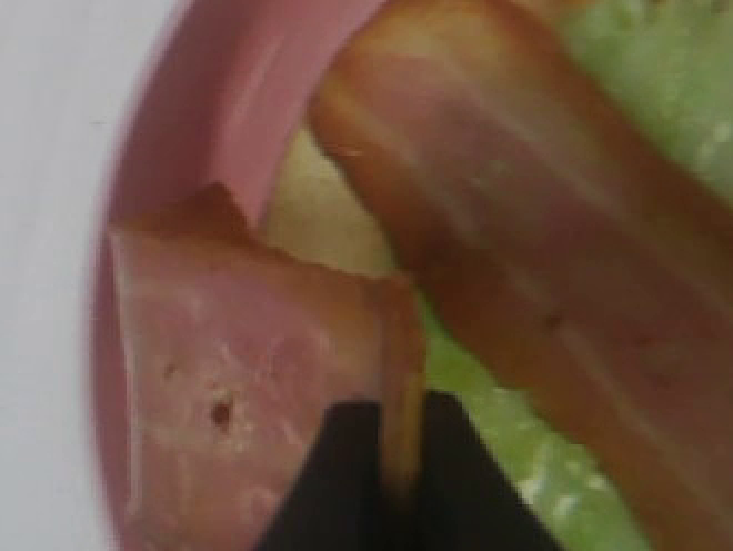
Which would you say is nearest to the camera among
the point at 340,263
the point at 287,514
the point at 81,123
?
the point at 287,514

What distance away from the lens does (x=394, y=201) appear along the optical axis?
0.183 meters

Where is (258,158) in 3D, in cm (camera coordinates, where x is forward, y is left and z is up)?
(21.2, 2.1, 2.2)

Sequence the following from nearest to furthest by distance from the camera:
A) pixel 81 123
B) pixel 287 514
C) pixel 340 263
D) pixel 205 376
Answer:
pixel 287 514 → pixel 205 376 → pixel 340 263 → pixel 81 123

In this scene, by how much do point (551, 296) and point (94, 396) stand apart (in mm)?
87

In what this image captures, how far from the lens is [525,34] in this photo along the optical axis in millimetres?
170

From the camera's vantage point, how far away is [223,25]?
20.1cm

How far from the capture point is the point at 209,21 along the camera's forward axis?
0.652 feet

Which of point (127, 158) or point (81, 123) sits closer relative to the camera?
point (127, 158)

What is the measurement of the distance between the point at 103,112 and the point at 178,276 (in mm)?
99

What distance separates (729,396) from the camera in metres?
0.162

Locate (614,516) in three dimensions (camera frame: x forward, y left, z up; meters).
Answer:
(0.172, -0.038, -0.036)

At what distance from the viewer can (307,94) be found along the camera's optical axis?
0.207m

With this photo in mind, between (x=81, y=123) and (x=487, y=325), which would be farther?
(x=81, y=123)

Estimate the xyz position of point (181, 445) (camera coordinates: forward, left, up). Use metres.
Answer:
(0.161, 0.026, -0.024)

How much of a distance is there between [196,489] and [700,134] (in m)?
0.089

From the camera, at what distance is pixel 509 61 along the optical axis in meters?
0.171

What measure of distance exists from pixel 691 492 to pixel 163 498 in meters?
0.077

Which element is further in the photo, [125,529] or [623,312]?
[125,529]

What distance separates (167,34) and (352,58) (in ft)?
0.118

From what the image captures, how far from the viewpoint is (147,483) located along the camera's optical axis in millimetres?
166

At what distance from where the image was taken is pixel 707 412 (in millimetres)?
164

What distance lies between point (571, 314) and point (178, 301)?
5.9 centimetres
